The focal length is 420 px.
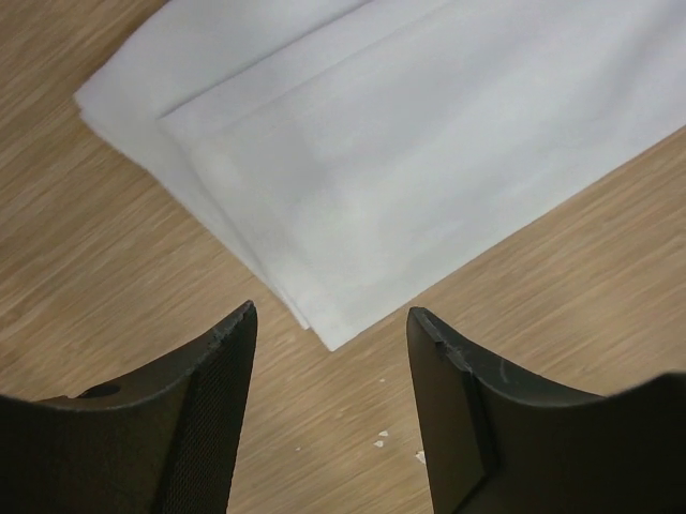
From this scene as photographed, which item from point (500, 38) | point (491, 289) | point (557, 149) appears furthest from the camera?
point (491, 289)

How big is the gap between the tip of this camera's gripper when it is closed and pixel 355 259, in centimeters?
9.4

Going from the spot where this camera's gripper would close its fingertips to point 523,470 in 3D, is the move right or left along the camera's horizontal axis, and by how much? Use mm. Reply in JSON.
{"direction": "right", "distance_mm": 30}

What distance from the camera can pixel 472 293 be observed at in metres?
0.264

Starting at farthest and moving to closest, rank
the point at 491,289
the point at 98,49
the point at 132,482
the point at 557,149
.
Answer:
the point at 491,289 → the point at 557,149 → the point at 98,49 → the point at 132,482

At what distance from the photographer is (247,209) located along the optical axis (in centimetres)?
21.8

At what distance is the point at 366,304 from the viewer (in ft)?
0.838

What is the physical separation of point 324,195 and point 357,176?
2.0cm

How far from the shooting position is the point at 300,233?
0.750 feet

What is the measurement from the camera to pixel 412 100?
0.206m

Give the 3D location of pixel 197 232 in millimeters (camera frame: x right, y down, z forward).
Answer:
(-76, -14, 219)

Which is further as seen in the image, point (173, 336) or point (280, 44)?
point (173, 336)

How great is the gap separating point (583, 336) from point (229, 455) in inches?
10.71

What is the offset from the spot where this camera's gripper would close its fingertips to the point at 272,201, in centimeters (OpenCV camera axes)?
(-3.4, -4.8, 6.9)

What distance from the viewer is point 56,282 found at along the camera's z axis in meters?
0.219

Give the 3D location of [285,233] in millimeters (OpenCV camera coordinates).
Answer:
(-31, -14, 227)

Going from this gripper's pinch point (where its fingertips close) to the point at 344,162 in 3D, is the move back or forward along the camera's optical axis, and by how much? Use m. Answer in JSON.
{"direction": "forward", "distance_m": 0.066}

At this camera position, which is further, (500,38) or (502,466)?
(500,38)

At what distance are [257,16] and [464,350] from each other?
0.165 meters

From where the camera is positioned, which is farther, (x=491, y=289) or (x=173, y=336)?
(x=491, y=289)

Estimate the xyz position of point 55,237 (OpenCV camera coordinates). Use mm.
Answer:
(-145, -11, 209)

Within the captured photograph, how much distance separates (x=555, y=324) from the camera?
287 mm

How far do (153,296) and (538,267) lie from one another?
9.04 inches

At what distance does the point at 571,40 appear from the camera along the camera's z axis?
205 mm

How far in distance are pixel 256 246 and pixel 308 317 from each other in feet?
0.181

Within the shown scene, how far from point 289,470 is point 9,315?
0.681ft

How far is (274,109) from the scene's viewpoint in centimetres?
19.9
